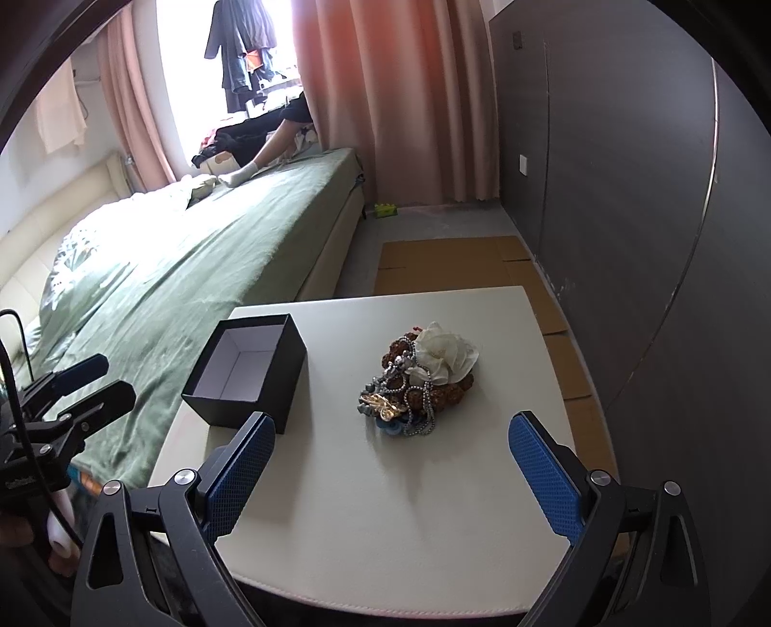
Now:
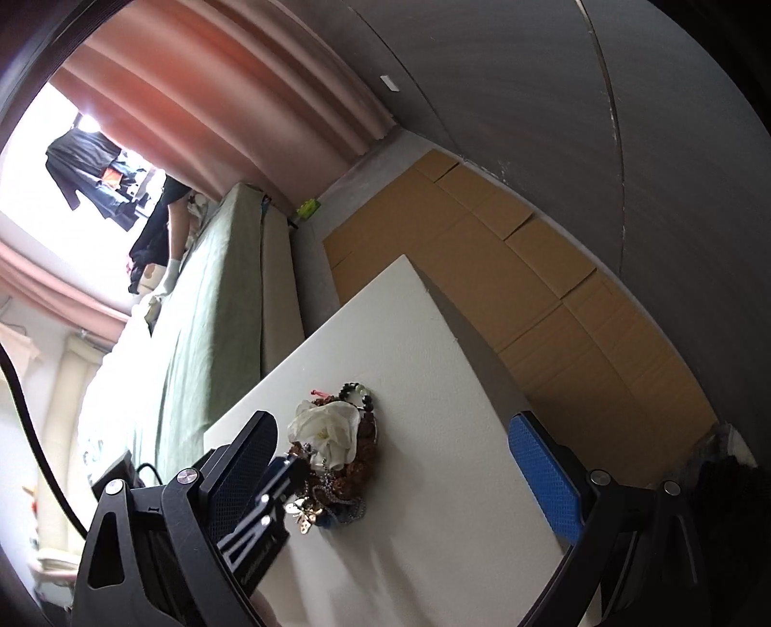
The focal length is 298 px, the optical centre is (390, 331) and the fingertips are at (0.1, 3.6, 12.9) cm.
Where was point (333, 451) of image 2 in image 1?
[442, 369]
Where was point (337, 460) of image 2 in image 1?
[443, 376]
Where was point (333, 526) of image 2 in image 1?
[397, 432]
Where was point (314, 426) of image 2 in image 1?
[436, 343]
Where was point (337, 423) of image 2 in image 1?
[458, 350]
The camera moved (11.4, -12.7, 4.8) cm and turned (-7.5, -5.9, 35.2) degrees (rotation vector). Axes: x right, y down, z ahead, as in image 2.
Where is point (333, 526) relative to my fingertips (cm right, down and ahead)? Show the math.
Same point in image 1: (397, 432)
Lens distortion: too large to triangulate
Depth ~ 19.8 cm
Right of the camera ~ -4.5 cm
Down from the camera ~ 15.6 cm
From the fingertips = (right, down, depth) - fingertips = (-4.5, 15.6, 19.8) - (0.1, 3.6, 12.9) = (-4.6, 12.0, 6.9) cm
Is that point where the fingertips would close? no
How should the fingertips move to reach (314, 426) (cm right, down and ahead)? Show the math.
Same point in image 1: (436, 343)
Lens distortion: small
Without the rotation = (436, 343) rotated by (7.5, 5.9, -35.2) degrees = (453, 267)
Disparity in y = 267 - 426 = -159 px
Pixels from centre = 267 - 331 = -64 px
Depth = (focal length * move down - pixels from centre * move ahead) / disparity = (298 * (-12.7) - (-64) * 4.8) / (-159) = (-3784.6 - (-307.2)) / (-159) = -3477.4 / (-159) = 21.9 cm
Right of the camera ~ -5.8 cm
Down from the camera ~ 7.4 cm
From the fingertips = (right, down, depth) - fingertips = (-5.8, 7.4, 21.9) - (0.1, 3.6, 12.9) = (-5.9, 3.8, 9.0) cm
Is that point where the fingertips would close? no
